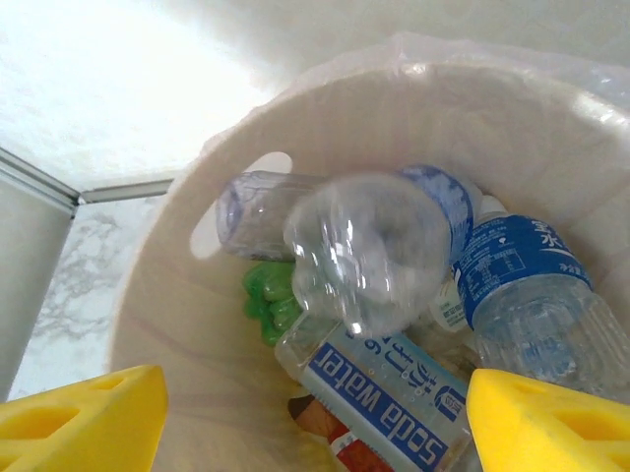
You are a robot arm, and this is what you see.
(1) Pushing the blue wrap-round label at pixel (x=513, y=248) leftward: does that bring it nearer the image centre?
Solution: Yes.
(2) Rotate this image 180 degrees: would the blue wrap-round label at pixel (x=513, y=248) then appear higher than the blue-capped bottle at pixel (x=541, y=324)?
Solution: No.
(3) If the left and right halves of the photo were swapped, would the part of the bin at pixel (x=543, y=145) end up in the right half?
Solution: No.
